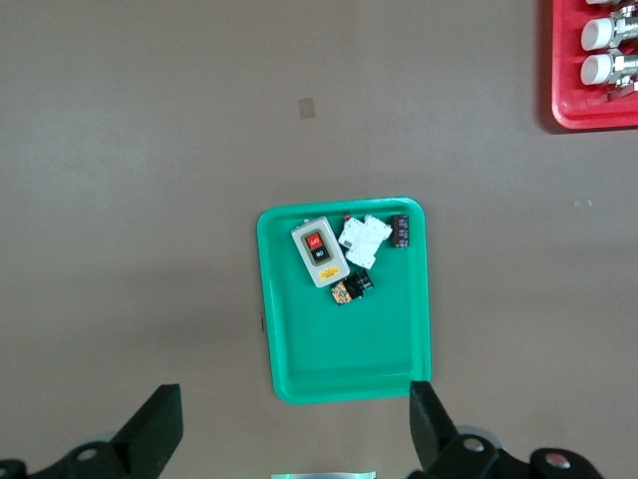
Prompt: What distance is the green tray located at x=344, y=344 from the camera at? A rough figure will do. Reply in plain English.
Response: It's 66 centimetres away.

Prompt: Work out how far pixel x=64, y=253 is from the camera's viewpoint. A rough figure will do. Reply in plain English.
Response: That's 64 centimetres.

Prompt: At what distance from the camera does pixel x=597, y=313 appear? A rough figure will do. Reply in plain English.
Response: Roughly 66 centimetres from the viewpoint.

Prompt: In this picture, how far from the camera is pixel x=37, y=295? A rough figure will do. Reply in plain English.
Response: Somewhere near 65 centimetres.

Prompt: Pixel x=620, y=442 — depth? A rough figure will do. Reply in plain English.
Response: Roughly 69 centimetres.

